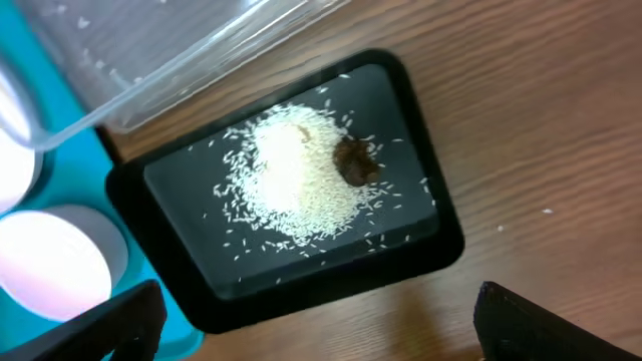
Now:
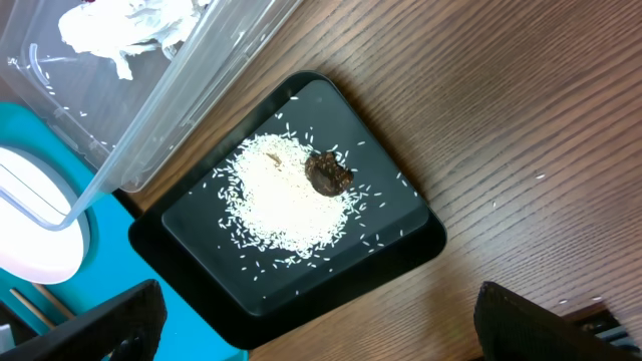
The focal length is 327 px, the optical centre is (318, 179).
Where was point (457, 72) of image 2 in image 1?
[507, 97]
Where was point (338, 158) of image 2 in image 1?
[370, 150]
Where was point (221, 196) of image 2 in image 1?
[226, 159]
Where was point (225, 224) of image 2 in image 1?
[221, 191]
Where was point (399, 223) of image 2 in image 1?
[408, 228]
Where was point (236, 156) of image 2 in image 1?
[259, 121]
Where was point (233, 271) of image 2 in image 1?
[212, 245]
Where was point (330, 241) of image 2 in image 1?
[333, 232]
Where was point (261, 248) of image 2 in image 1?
[254, 226]
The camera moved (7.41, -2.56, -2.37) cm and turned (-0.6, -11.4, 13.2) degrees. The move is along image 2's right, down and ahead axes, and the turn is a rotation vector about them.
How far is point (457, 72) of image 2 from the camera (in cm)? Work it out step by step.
Same point in image 1: (507, 97)
Lens distortion: small
With the camera's turn undone = (507, 97) rotated by (0.6, 11.4, -13.2) degrees = (577, 26)
Parallax in x = 577 − 457 = 120 px
Pixels from centre = 577 − 318 = 259 px
Depth = (focal length × move right − pixels from centre × move ahead) ÷ parallax = (327 × 7.41 − 259 × (-2.37)) ÷ 120 = (2423.07 − (-613.83)) ÷ 120 = 3036.9 ÷ 120 = 25.3 cm
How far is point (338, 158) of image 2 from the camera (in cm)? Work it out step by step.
Same point in image 1: (370, 150)
Lens distortion: small
With the camera's turn undone = (370, 150) rotated by (0.6, 11.4, -13.2) degrees = (430, 126)
Parallax in x = 430 − 338 = 92 px
Pixels from centre = 430 − 318 = 112 px
Depth = (focal length × move right − pixels from centre × move ahead) ÷ parallax = (327 × 7.41 − 112 × (-2.37)) ÷ 92 = (2423.07 − (-265.44)) ÷ 92 = 2688.51 ÷ 92 = 29.2 cm
